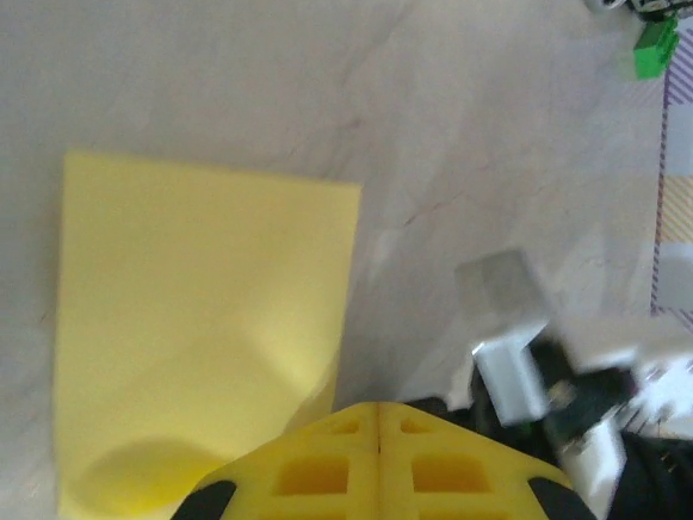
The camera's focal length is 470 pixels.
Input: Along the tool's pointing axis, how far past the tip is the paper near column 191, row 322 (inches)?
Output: 2.3 inches forward.
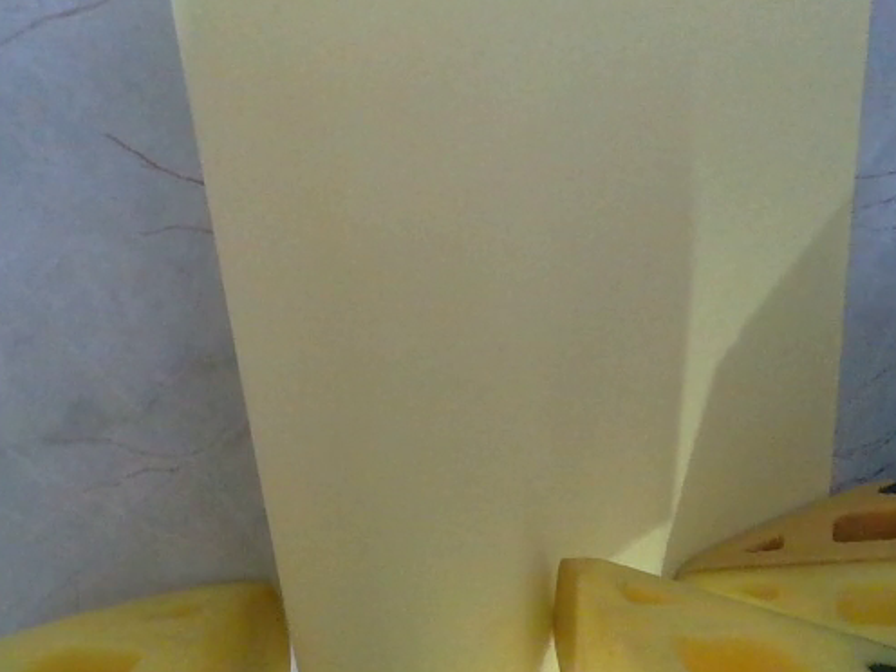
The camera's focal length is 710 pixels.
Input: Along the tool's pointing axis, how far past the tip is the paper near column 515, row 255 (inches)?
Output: 0.4 inches forward.
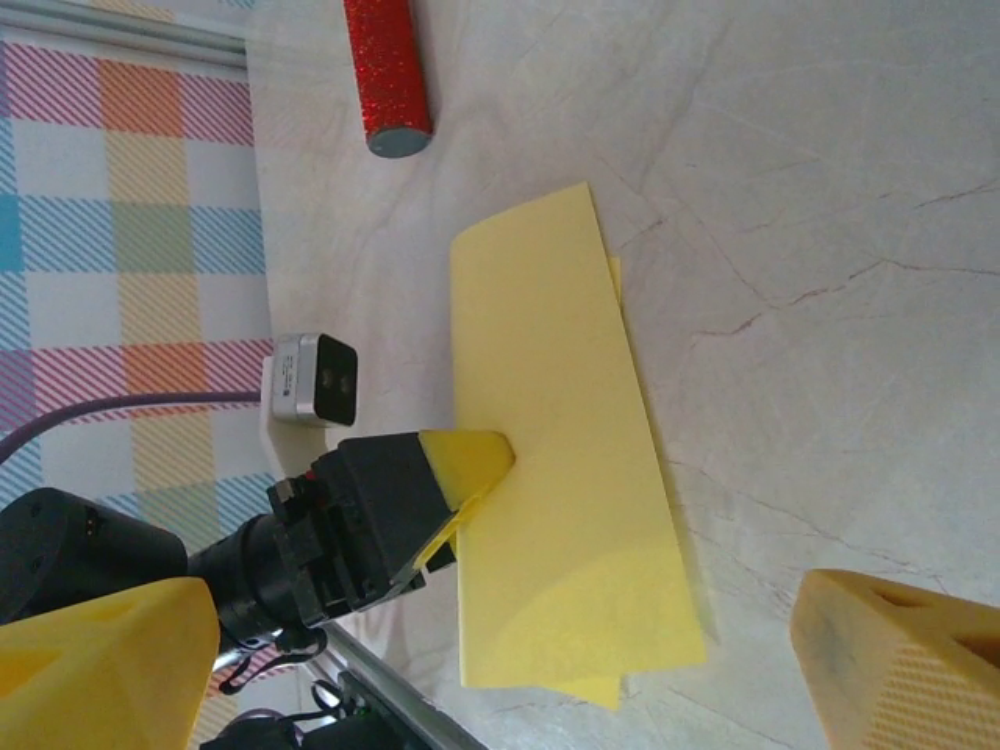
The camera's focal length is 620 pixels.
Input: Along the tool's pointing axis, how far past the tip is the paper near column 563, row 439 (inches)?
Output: 6.7 inches forward.
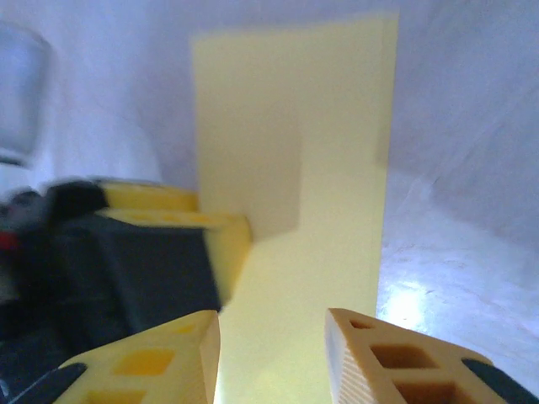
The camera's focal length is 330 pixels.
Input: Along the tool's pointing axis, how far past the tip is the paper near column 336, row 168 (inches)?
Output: 2.5 inches forward.
